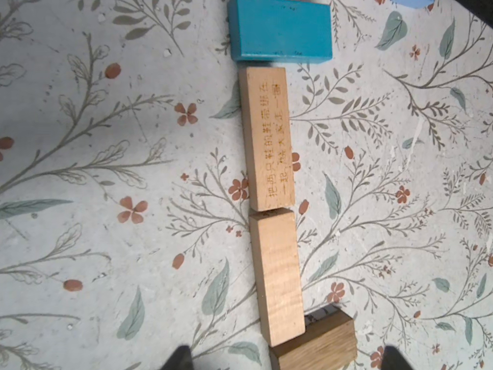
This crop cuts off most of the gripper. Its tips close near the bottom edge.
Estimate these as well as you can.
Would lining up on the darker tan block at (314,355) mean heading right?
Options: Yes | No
Yes
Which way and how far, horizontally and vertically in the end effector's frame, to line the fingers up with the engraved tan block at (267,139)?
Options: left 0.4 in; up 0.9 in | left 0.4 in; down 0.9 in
left 0.4 in; up 0.9 in
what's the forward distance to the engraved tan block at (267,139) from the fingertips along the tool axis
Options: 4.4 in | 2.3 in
4.4 in
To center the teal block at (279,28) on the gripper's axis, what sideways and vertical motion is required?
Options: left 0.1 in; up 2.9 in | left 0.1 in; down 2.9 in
left 0.1 in; up 2.9 in
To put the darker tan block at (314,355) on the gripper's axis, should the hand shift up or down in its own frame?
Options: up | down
down
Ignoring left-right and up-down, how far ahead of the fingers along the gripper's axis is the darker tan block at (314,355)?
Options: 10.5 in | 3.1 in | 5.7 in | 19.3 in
3.1 in
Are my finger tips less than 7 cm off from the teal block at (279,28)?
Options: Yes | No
No
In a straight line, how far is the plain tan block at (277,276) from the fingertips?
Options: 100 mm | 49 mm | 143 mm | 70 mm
100 mm
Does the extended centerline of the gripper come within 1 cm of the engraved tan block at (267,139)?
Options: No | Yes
No
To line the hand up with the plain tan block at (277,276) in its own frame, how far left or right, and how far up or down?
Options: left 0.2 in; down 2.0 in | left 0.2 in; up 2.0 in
left 0.2 in; down 2.0 in
